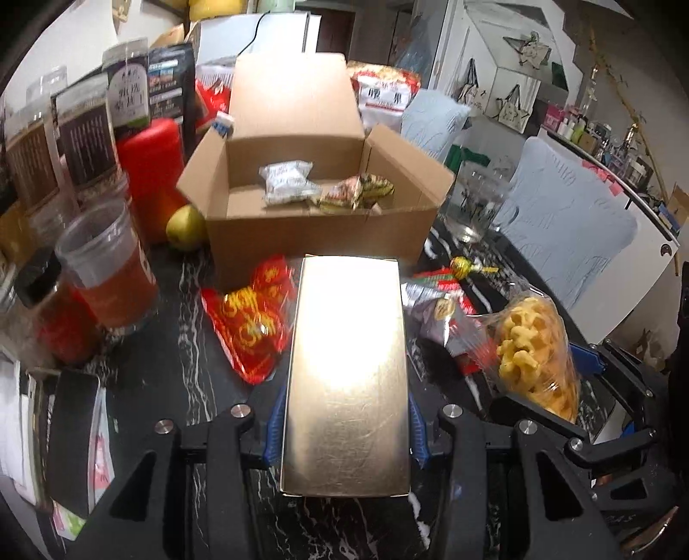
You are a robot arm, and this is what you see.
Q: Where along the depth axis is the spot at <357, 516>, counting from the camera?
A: 0.138 metres.
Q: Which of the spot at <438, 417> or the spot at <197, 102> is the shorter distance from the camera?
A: The spot at <438, 417>.
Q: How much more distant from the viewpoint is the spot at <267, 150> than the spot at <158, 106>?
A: 0.129 metres.
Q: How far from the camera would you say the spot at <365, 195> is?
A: 0.351 metres.
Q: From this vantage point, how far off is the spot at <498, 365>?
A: 0.109 metres.
